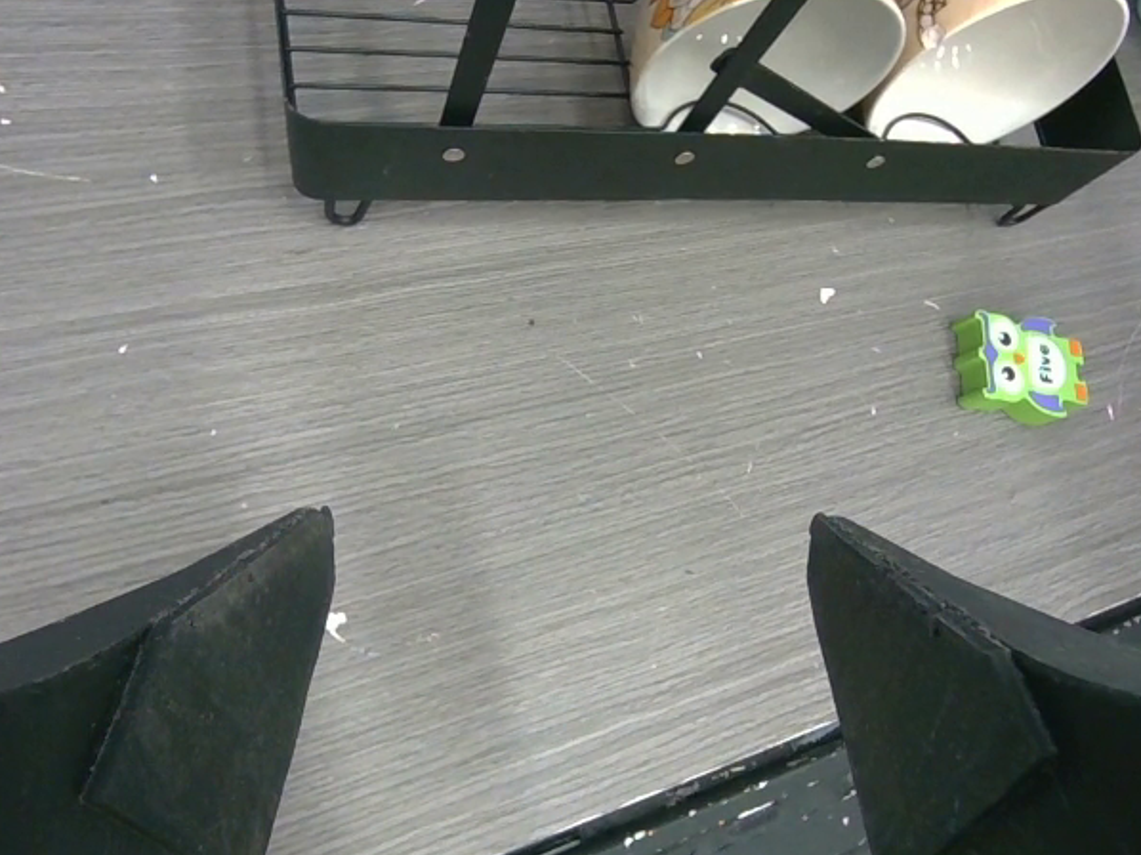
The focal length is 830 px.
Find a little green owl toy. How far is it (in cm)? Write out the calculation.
Pixel: (1017, 365)
Opposite edges: (1019, 323), (1019, 420)
Size in pixels = 420 − 323 = 97 px
True size ≈ 5.0 cm
Distance from the camera = focal length × true size ÷ size in pixels = 830 × 5.0 ÷ 97 = 42.8 cm
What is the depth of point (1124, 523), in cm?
43.6
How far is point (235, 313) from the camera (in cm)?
32.1
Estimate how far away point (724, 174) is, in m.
0.35
